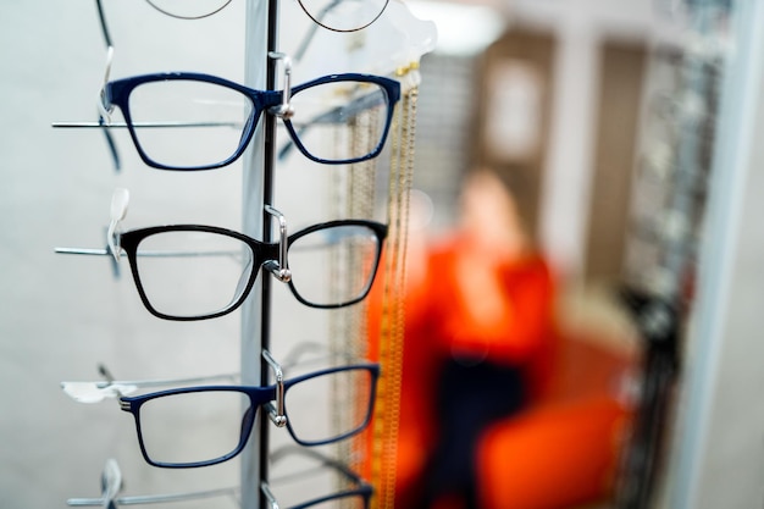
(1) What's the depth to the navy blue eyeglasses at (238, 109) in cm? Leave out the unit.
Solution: 48.1
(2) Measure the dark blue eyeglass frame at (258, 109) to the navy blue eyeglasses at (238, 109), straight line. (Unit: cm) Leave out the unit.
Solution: 5.1
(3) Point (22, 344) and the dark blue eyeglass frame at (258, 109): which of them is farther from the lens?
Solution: point (22, 344)
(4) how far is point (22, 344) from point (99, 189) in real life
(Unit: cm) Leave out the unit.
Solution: 8.9
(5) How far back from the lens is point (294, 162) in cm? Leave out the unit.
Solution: 57.2
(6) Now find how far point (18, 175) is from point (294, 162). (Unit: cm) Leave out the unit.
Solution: 14.9
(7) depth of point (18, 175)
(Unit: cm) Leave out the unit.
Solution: 50.5
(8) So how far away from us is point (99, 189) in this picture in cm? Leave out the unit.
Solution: 52.4
